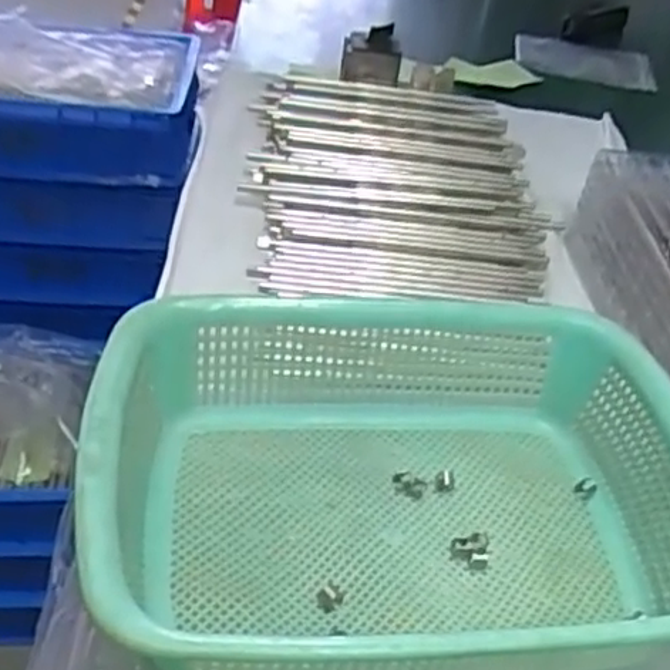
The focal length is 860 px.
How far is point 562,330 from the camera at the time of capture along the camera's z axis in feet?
1.65

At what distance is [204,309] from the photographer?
475 millimetres

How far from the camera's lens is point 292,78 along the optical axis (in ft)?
2.79

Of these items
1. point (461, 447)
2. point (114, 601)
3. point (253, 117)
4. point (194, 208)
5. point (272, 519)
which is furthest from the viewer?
point (253, 117)

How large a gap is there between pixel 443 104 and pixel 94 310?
0.71 m

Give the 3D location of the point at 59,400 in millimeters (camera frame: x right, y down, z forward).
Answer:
(-331, 79, 1049)

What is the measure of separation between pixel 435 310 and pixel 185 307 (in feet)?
0.46

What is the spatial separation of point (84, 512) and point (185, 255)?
0.44 meters

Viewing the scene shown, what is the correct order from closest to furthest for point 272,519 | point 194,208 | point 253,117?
point 272,519
point 194,208
point 253,117

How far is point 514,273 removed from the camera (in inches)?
27.27

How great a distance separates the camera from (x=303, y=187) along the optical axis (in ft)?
2.38

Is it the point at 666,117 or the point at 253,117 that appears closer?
the point at 253,117

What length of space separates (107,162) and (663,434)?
0.93m

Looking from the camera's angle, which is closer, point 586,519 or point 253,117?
point 586,519

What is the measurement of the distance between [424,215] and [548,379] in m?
0.24

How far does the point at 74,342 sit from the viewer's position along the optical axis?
1.22 meters

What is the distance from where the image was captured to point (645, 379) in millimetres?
467

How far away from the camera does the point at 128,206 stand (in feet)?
4.08

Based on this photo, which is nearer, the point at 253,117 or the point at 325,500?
the point at 325,500

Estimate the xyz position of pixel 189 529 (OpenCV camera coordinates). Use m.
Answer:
(-0.075, 0.101, 0.445)

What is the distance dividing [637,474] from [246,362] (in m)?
0.23

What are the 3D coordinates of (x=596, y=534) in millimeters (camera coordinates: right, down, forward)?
(144, 110, 465)

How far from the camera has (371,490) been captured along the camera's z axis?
47.3 cm
